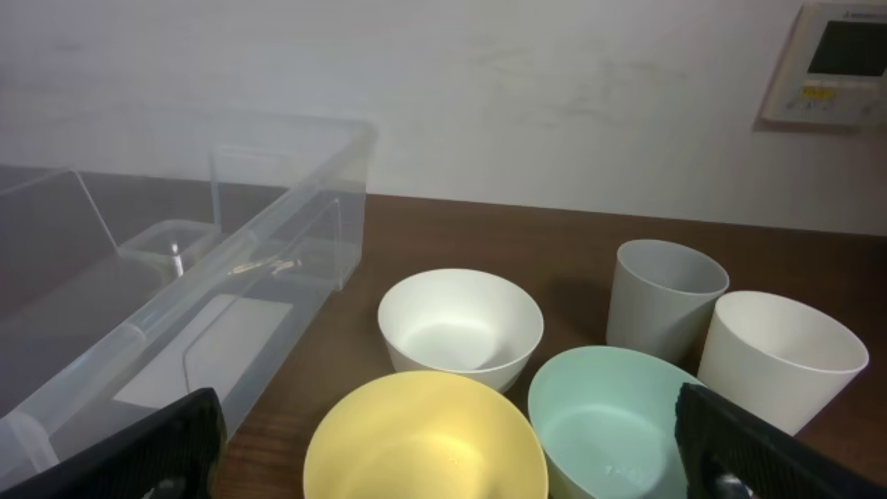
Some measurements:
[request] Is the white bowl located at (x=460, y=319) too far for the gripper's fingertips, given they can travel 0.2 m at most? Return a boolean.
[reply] True
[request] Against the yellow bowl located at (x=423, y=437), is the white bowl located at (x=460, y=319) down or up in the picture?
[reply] up
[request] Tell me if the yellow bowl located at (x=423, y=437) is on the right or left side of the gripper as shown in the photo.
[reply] left
